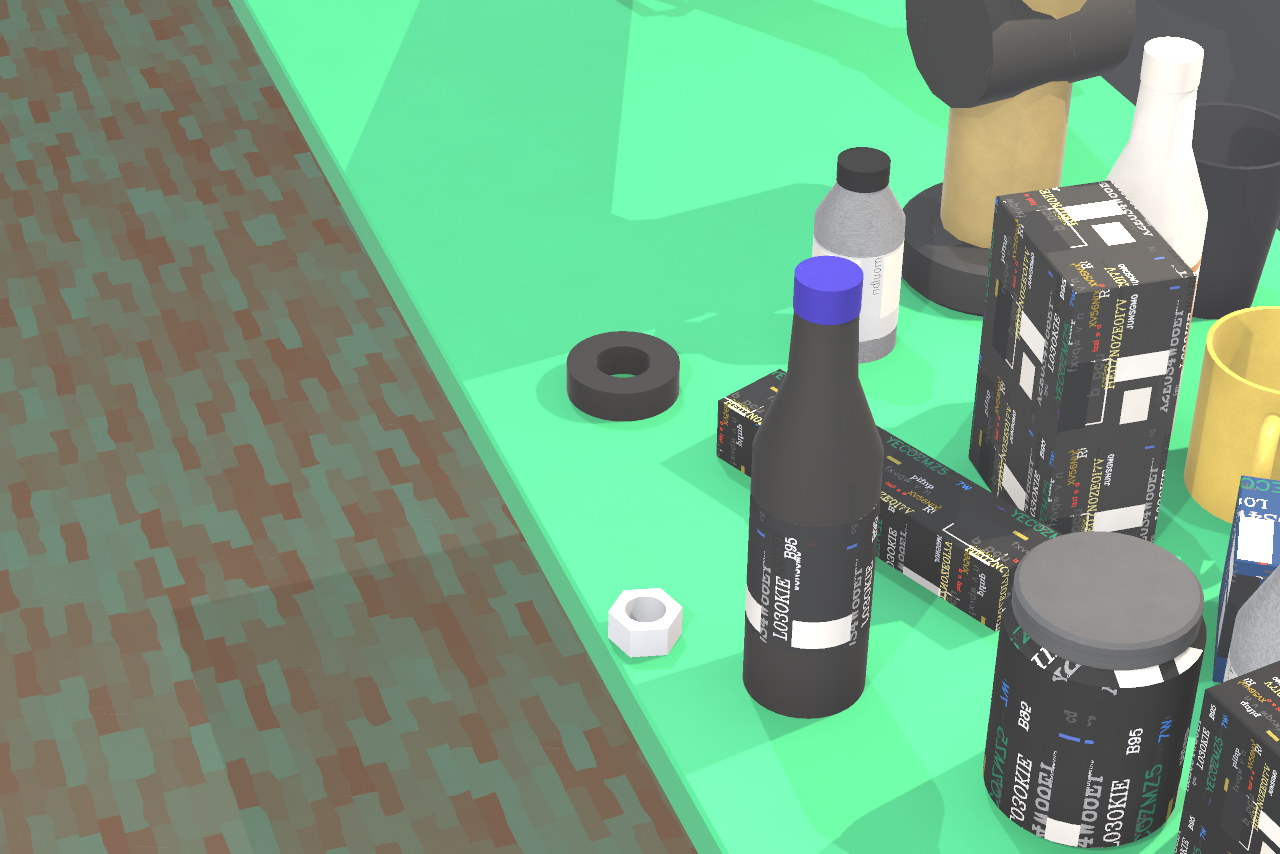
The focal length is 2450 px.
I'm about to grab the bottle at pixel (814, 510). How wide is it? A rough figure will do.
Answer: 6 centimetres
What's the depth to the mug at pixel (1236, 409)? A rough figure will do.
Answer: 127 centimetres
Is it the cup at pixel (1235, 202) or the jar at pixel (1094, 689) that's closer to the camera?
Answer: the jar
